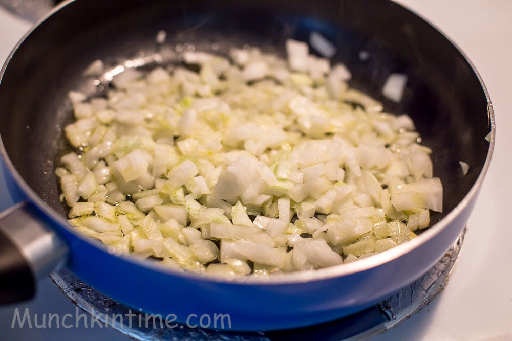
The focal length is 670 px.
Need the sauteed onion pile's length. (in cm) Leave out the unit. Answer: 18.0
Compute the depth of the sauteed onion pile in camera coordinates. (in cm) Leave out the unit. Answer: 30.1
